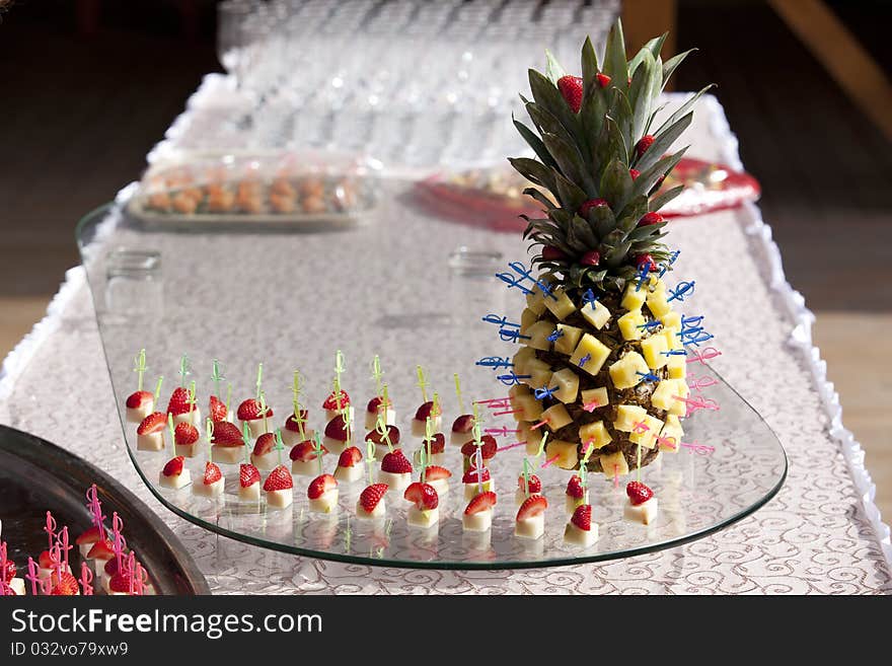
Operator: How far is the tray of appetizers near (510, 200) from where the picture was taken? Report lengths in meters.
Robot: 2.35 m
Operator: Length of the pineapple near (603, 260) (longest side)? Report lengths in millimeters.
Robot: 324 mm
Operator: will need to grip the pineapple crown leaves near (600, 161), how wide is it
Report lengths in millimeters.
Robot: 123 mm
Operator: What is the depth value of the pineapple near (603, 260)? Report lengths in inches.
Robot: 60 in
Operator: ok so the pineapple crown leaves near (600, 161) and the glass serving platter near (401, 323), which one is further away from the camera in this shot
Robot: the glass serving platter
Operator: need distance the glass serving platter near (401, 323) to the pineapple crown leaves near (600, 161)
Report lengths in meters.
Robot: 0.56 m
